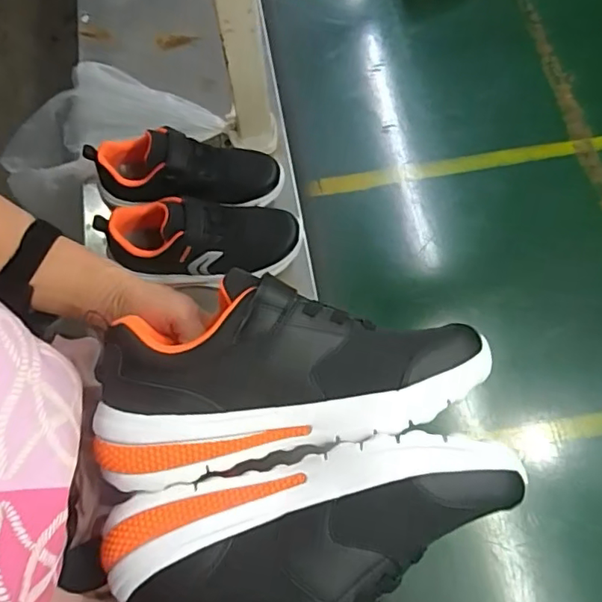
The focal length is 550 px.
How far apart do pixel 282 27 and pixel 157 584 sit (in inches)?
31.36

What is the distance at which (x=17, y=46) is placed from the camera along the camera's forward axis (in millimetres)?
1703

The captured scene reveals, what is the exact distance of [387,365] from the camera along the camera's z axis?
1.181ft

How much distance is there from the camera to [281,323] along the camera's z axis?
0.35 metres

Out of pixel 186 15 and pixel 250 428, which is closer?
pixel 250 428

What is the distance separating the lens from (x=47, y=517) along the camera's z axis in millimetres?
299

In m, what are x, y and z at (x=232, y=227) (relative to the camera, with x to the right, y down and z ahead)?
(-0.074, -0.080, 0.601)

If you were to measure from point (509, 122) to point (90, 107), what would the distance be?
1.872 feet

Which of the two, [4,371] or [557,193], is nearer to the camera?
[4,371]

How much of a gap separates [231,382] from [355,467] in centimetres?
9.4

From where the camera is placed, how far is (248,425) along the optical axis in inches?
14.01

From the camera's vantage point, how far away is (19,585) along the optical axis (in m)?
0.27

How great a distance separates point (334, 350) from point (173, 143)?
36.6 centimetres

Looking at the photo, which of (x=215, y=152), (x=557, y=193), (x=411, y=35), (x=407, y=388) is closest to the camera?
(x=407, y=388)

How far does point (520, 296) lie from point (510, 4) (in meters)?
0.48

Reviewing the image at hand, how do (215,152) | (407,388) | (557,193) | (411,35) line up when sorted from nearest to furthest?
(407,388)
(215,152)
(557,193)
(411,35)

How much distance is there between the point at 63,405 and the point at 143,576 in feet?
0.37

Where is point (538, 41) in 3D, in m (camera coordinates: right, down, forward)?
(0.354, -0.387, 0.826)

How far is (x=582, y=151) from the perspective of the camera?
0.75 metres

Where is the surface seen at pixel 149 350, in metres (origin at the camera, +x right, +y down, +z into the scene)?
(-0.096, 0.031, 0.349)

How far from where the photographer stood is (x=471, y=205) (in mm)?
734

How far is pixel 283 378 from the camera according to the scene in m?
0.36

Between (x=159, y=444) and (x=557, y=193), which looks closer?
(x=159, y=444)
